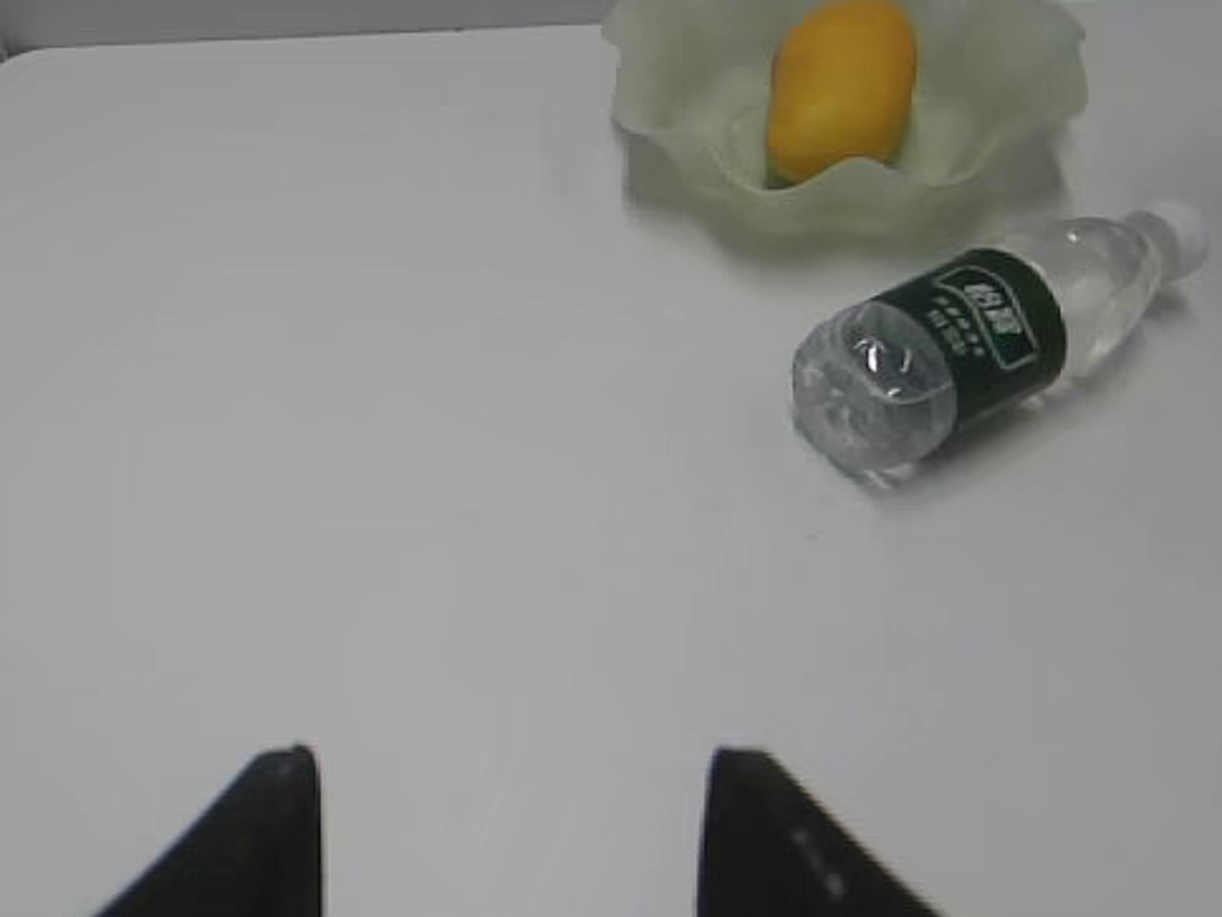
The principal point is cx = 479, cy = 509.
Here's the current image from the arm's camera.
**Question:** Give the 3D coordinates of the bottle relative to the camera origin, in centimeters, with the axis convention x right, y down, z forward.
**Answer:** (16.6, -5.7, 42.0)

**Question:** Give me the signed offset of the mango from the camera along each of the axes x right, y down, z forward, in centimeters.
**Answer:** (15.8, -19.0, 53.8)

